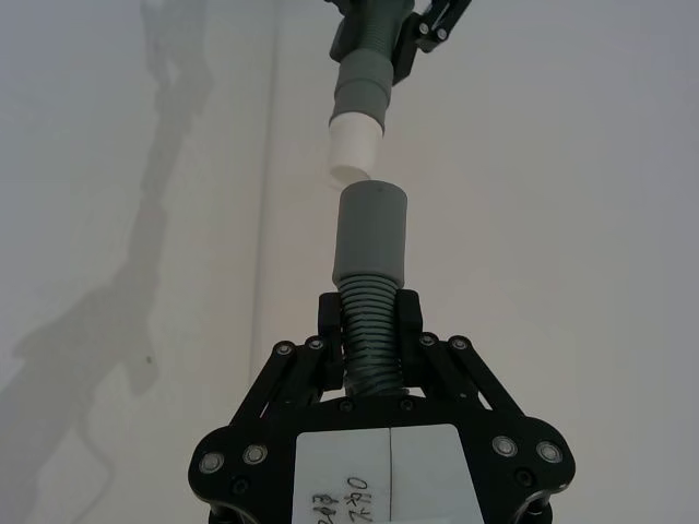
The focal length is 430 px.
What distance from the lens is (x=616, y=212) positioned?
44.4cm

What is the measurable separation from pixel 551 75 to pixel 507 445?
1.662 feet

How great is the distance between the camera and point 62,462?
20.8 centimetres

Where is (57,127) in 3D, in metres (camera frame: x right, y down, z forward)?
(-0.156, -0.072, 0.225)

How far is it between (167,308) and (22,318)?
9.1 cm

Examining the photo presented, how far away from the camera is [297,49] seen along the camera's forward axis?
520 millimetres

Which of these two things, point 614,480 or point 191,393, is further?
point 614,480

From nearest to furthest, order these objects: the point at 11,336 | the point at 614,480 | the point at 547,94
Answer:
the point at 11,336 → the point at 614,480 → the point at 547,94

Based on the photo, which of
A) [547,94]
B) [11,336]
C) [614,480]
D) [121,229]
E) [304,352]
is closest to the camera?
[304,352]

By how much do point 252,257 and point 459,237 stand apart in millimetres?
217

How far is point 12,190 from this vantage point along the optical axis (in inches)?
7.90

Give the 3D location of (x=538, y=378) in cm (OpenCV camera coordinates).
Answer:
(18.0, 11.2, 41.1)

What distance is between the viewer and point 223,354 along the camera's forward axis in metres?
0.331

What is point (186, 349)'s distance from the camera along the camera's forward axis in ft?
0.968

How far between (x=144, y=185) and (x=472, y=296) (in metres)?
0.313

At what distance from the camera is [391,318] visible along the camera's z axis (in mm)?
162

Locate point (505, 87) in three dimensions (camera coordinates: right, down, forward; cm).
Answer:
(18.0, -20.5, 50.0)

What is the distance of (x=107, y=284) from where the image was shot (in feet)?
0.797

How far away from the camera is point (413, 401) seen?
0.401ft

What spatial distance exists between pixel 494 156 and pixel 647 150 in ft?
0.520

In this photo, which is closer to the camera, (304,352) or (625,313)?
(304,352)

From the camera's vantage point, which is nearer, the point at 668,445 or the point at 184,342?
the point at 184,342

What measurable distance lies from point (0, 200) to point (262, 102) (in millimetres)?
277
